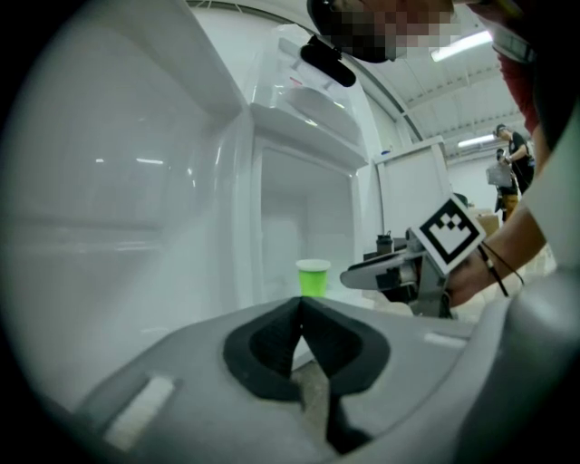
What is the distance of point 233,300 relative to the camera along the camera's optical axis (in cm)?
12.9

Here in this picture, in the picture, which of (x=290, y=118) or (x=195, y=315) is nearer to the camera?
(x=195, y=315)

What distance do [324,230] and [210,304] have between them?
1.061 ft

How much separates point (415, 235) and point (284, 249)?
0.31 metres

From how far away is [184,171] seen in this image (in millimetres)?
100

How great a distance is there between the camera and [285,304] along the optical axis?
0.10 m

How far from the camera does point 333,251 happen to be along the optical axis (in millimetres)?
354

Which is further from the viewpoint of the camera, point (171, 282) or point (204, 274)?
point (204, 274)

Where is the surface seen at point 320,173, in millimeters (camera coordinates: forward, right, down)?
(297, 60, -130)

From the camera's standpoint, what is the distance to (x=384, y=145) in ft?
3.62

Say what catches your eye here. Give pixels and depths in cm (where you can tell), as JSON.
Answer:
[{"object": "cup", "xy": [314, 277], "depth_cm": 25.7}, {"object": "person", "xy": [513, 153]}]

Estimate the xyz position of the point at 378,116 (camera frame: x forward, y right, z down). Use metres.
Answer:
(1.166, 0.983, -1.329)

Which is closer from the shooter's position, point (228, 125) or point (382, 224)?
point (228, 125)

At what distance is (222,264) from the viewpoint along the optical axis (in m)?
0.13

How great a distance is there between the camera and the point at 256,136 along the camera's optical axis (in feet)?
0.60

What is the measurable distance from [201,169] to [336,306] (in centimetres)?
17.1

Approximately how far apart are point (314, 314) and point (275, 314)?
0.091ft

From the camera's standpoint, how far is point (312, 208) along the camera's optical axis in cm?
42.1
